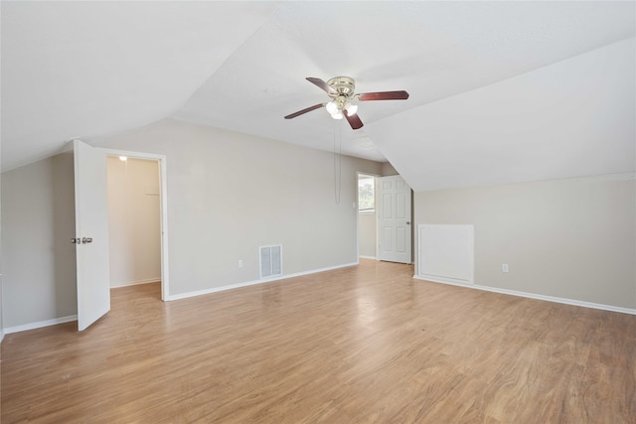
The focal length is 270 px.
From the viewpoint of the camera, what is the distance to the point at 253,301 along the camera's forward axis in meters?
3.64

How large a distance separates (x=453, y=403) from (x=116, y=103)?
342 centimetres

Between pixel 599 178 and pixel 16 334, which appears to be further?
pixel 599 178

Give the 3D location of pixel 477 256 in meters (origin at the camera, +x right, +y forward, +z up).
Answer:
(2.52, 4.22, -0.71)

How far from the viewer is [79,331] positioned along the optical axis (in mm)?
2719

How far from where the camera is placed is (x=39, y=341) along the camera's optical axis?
8.34 feet

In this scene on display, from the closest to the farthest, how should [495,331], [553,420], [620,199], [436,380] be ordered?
1. [553,420]
2. [436,380]
3. [495,331]
4. [620,199]

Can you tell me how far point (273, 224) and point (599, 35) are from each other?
14.2 ft

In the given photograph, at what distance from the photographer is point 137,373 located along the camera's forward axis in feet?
6.51

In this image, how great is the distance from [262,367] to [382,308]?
174cm

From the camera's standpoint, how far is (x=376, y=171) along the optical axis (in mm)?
6770

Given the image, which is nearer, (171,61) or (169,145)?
(171,61)

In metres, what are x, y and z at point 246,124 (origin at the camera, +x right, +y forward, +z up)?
(-1.07, 4.03, 1.32)

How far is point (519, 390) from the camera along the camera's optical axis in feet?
5.73

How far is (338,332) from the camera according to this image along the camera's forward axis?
264 centimetres

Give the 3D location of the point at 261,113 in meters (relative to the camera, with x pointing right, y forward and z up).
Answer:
(-0.75, 3.57, 1.31)

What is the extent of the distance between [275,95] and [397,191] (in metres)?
4.15

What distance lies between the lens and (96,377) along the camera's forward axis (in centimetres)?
195

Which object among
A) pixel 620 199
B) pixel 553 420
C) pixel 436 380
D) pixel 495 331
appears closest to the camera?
pixel 553 420

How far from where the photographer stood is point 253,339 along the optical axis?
99.3 inches

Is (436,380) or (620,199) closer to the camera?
(436,380)

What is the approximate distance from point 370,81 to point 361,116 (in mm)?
942

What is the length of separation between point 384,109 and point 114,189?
15.0 feet
